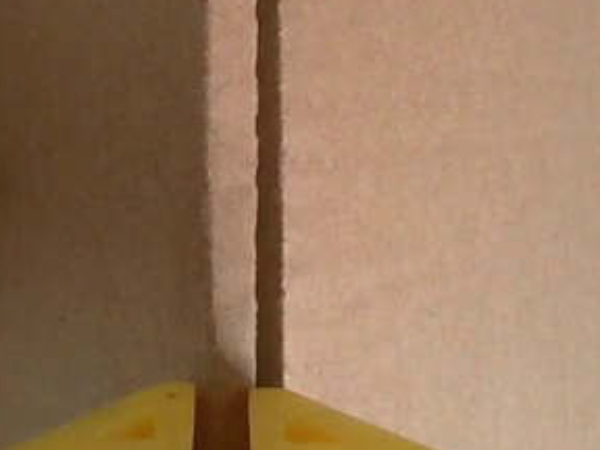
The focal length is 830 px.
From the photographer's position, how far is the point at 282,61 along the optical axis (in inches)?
3.83

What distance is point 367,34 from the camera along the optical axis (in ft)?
0.373

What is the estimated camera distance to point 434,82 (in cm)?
13.3

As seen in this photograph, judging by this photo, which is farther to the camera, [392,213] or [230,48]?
[392,213]

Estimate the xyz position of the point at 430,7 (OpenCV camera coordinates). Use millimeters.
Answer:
(20, -34, 130)

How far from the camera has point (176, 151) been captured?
0.309ft

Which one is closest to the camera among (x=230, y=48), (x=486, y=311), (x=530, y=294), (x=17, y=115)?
(x=230, y=48)

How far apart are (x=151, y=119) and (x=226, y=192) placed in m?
0.013

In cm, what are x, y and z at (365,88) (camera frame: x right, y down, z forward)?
(0.9, -1.9, 11.4)

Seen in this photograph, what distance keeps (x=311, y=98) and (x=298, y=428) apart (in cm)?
4.0

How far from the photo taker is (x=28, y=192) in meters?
0.113

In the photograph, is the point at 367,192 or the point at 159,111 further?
the point at 367,192

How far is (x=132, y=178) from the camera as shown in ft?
0.325

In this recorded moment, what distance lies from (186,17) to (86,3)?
18 millimetres

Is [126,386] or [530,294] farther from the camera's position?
[530,294]

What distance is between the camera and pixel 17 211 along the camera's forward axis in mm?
115

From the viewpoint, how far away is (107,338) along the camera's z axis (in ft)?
0.343

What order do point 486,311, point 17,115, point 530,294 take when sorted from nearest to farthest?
point 17,115
point 486,311
point 530,294

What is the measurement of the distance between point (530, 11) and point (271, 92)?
0.094m

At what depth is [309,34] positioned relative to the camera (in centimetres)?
10.2

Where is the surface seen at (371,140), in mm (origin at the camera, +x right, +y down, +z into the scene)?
(10, -12, 117)

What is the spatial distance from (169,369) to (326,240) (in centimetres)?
2.6
